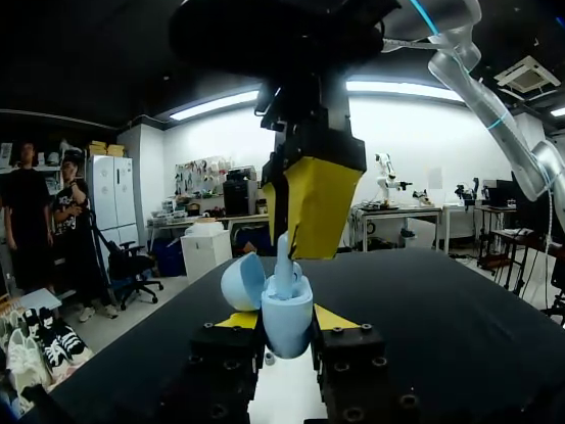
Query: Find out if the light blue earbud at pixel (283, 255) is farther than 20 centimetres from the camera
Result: no
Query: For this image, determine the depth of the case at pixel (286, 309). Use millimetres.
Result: I'd estimate 84 millimetres.
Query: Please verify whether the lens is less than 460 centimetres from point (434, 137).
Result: yes
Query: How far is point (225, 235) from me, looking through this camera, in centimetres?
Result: Maybe 236.2 centimetres.
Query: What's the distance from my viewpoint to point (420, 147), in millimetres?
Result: Around 2710 millimetres.
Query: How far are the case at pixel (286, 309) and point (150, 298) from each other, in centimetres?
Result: My estimate is 258.0 centimetres.
